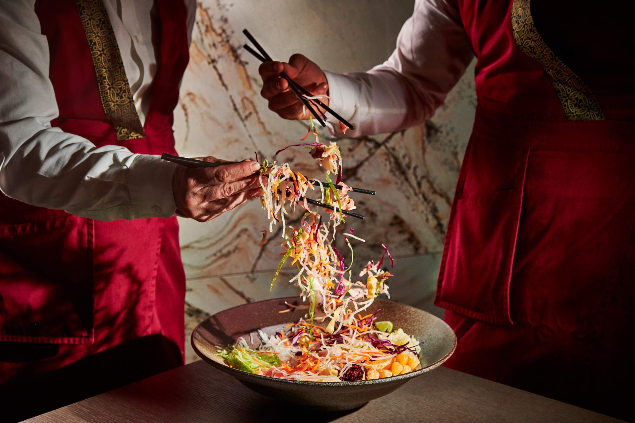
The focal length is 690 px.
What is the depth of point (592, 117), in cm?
80.1
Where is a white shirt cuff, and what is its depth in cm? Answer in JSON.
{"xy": [341, 98], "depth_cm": 94.8}
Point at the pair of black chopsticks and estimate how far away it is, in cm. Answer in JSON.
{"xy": [309, 200], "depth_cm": 71.1}
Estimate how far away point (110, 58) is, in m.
0.892
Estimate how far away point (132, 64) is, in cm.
91.1
